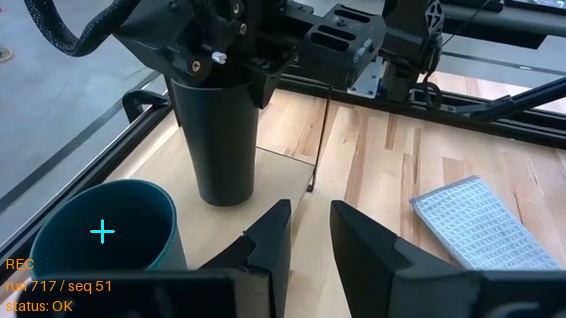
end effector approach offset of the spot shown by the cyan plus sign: 8.3 cm
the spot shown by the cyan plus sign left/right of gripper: Left
